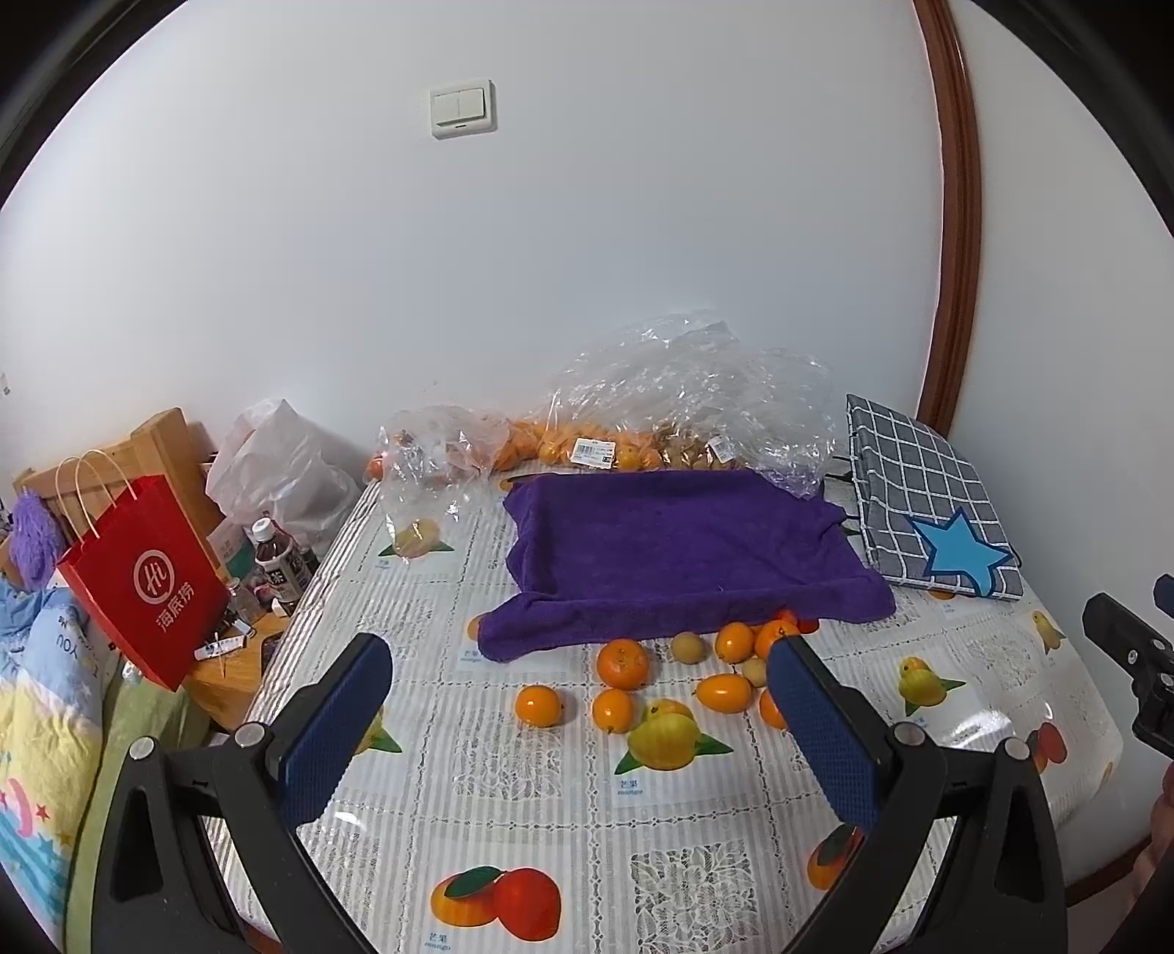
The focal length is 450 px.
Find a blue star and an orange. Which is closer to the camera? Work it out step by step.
Blue star: at (955, 551), depth ≈ 40.4 cm
Orange: at (621, 664), depth ≈ 32.7 cm
Comparison: 32.7 < 40.4
Closer: orange
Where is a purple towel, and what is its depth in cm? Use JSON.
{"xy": [662, 551], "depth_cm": 46.7}
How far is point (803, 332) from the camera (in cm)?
61.8
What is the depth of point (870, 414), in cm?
56.0
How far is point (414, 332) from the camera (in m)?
0.619
